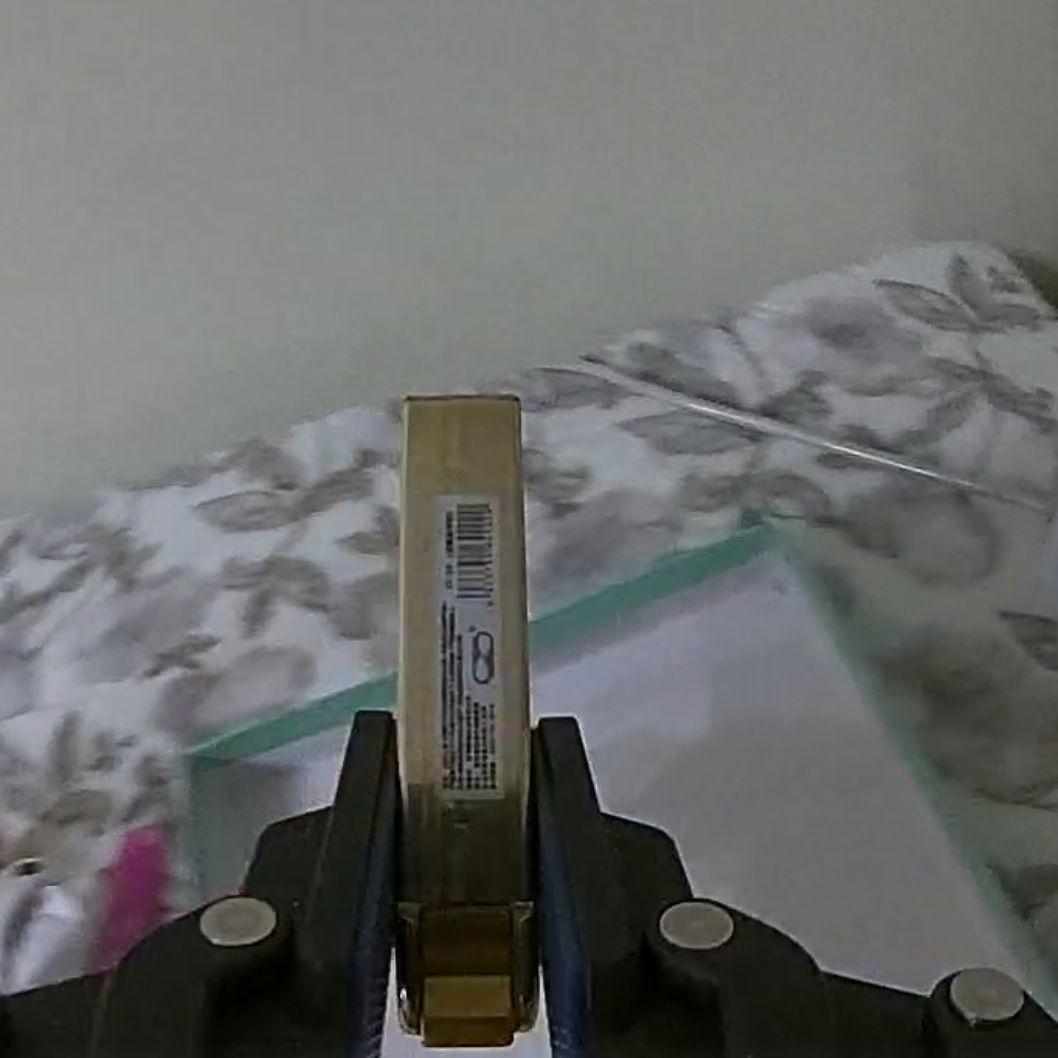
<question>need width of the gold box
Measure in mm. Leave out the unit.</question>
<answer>15</answer>
